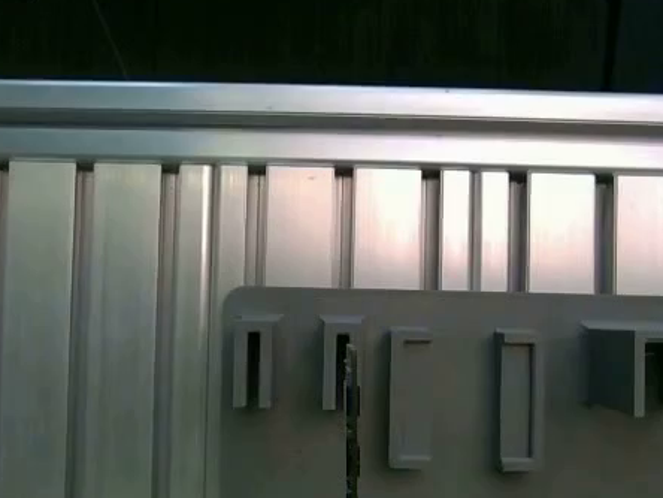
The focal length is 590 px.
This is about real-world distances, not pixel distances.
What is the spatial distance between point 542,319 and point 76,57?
1.068m

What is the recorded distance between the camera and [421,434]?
247 mm

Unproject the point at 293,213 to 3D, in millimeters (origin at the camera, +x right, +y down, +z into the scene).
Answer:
(-17, -16, 270)

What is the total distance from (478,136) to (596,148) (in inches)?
2.15

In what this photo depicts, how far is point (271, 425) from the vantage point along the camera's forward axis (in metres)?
0.254

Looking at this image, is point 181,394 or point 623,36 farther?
point 623,36

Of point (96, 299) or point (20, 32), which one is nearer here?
point (96, 299)

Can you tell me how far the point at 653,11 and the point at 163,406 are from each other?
1.234 meters

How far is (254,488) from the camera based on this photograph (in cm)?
25.1

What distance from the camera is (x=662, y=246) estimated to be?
274 mm

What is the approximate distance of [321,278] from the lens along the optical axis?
10.50 inches

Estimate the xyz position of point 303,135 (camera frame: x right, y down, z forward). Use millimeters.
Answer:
(-13, -51, 275)

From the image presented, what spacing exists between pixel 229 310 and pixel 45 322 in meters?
0.084

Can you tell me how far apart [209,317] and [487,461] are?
0.454 feet

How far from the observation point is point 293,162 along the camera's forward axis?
27.5 cm

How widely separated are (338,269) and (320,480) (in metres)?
0.094

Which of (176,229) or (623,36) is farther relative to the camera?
(623,36)

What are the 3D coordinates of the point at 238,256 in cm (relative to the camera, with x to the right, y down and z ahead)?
(-4.2, 0.4, 26.7)

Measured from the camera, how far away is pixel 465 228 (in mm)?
272

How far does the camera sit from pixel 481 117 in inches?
10.90

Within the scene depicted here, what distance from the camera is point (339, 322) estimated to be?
24.4cm
